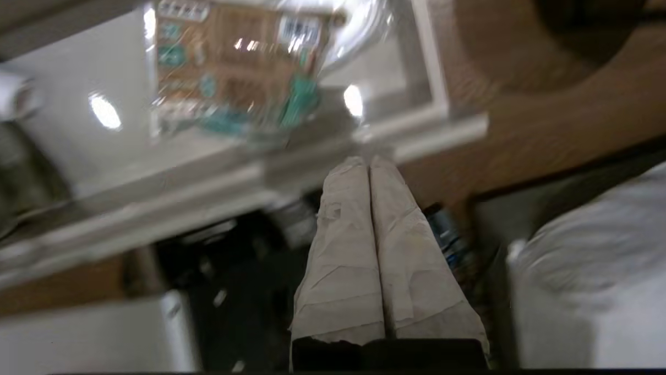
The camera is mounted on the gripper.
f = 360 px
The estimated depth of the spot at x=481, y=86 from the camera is 930mm.
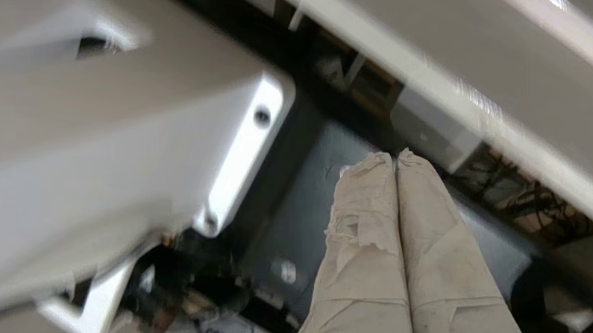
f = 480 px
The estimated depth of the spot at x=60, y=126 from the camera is 206mm.
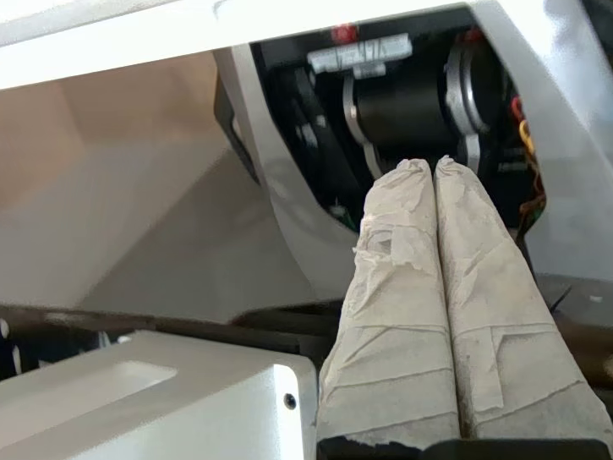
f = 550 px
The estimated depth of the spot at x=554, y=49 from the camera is 449mm.
